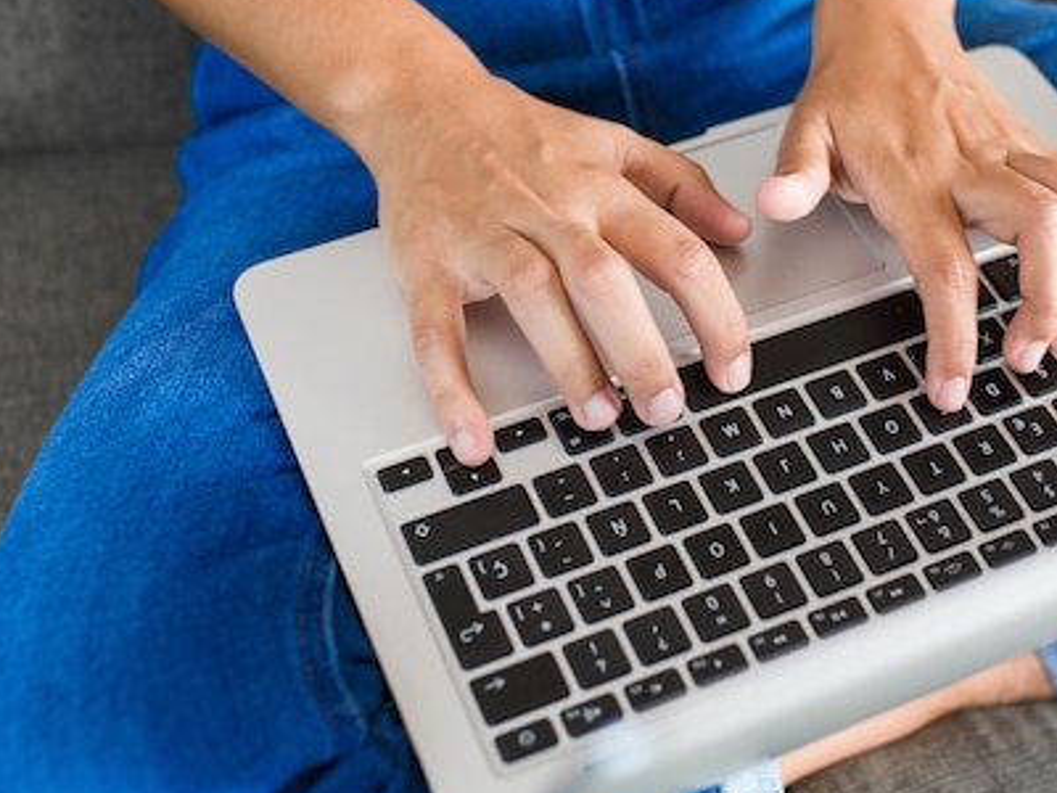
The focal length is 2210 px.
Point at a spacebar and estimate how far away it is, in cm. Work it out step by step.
Location: (817, 347)
Edges: (688, 395), (923, 307)
Size in the image = √((923 − 688)² + (395 − 307)²) = 251 px
Actual size ≈ 8.5 cm
Distance from the camera = focal length × actual size / size in the image = 2210 × 8.5 / 251 = 74.8 cm
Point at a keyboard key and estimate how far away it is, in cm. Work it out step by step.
Location: (469, 524)
Edges: (408, 545), (532, 503)
Size in the image = √((532 − 408)² + (545 − 503)²) = 131 px
Actual size ≈ 4.2 cm
Distance from the camera = focal length × actual size / size in the image = 2210 × 4.2 / 131 = 70.9 cm
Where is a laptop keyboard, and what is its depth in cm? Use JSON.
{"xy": [799, 498], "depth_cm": 71.3}
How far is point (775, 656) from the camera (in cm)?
68.1
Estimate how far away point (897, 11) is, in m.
0.813
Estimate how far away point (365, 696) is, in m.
0.694
